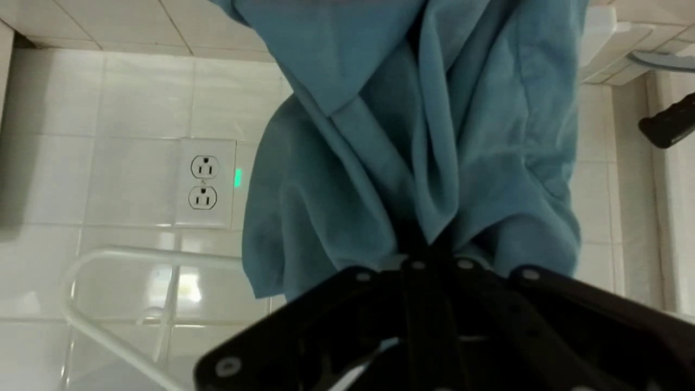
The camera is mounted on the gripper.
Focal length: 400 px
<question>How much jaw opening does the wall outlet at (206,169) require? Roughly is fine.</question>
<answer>I'd estimate 0.07 m.</answer>
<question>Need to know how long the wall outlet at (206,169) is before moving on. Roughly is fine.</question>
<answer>Maybe 0.11 m.</answer>
